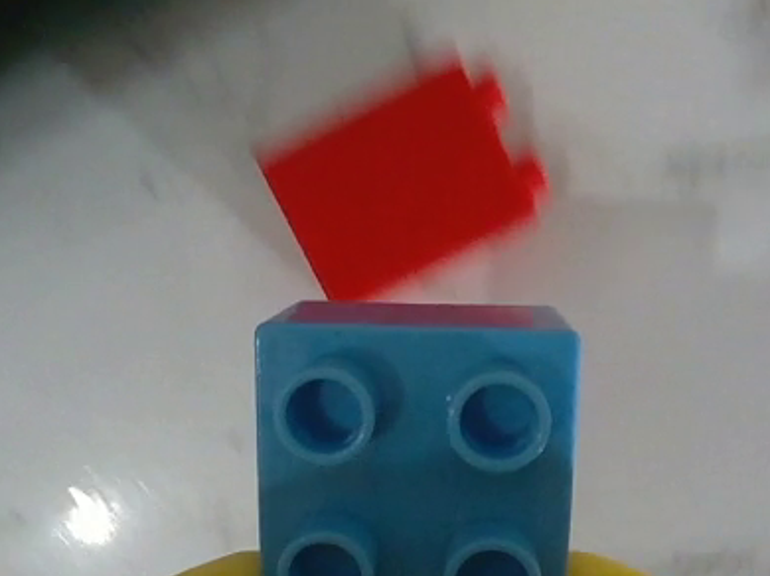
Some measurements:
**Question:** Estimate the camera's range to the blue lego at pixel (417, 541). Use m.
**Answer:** Approximately 0.080 metres.

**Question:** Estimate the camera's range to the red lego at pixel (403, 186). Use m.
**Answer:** Approximately 0.129 metres.

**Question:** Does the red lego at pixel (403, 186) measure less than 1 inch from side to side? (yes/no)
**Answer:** No

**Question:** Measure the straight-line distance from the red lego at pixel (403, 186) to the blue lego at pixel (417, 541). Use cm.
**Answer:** Close to 6.9 centimetres.

